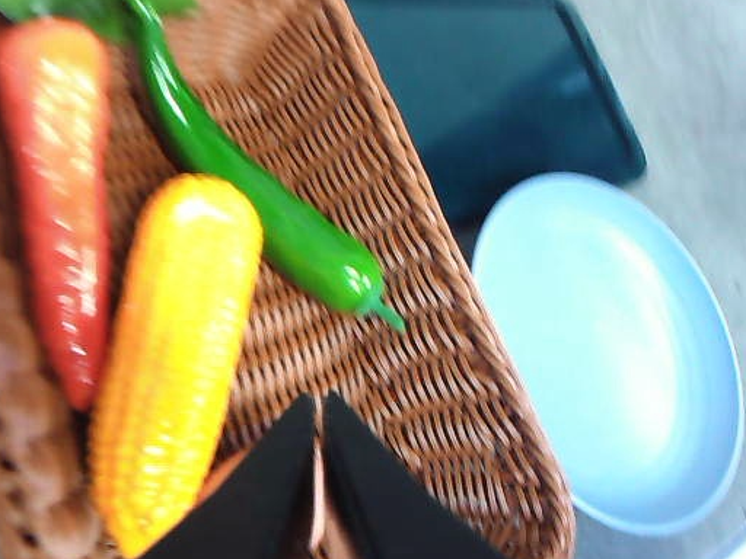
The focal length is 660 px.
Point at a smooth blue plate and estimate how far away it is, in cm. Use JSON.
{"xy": [608, 316], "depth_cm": 41.2}
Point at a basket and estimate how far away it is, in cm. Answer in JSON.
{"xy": [274, 54], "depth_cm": 33.6}
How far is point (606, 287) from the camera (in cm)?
42.1
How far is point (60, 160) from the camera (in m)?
0.237
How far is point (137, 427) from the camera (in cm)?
21.6
